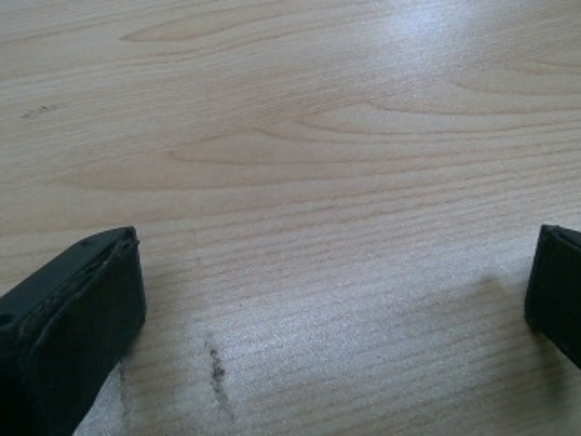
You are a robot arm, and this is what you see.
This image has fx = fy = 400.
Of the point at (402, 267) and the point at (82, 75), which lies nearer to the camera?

The point at (402, 267).

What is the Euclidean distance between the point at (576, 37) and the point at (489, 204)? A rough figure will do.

3 inches.

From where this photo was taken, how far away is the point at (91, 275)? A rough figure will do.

3 inches.

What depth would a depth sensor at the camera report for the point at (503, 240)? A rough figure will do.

4 inches.

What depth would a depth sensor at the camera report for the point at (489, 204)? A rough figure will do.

4 inches.

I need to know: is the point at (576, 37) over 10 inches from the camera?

No.

